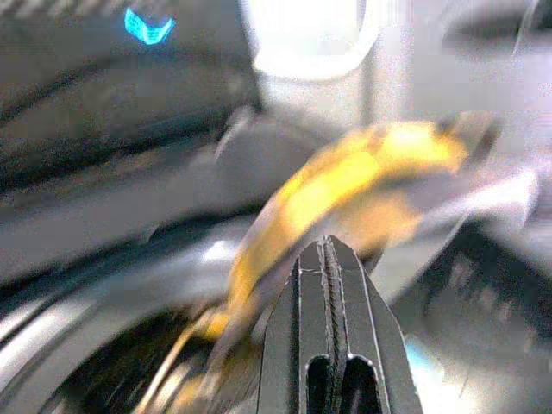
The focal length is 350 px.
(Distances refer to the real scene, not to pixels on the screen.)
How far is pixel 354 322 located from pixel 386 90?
63.7 cm

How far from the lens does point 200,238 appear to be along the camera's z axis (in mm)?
426

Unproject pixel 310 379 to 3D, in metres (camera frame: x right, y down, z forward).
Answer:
(0.007, 0.034, 0.068)

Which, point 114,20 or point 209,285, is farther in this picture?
point 209,285

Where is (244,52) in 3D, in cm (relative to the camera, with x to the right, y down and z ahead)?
(-3.4, -16.8, 38.2)

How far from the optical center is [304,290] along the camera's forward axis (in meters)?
0.081

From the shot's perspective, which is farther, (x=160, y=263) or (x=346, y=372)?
(x=160, y=263)

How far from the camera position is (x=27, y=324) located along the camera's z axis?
36.7 cm

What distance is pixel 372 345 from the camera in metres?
0.069

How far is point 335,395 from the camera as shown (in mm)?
69

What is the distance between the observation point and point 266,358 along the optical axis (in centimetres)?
6.8

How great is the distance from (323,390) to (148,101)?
1.164 ft

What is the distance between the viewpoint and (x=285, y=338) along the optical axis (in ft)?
0.232

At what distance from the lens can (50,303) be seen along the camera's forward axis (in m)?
0.373

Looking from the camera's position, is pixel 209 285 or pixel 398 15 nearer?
pixel 209 285

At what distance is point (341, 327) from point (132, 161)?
328 millimetres

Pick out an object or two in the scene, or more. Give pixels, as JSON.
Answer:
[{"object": "garment", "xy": [345, 177]}]

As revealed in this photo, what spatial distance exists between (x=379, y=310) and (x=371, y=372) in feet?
0.048
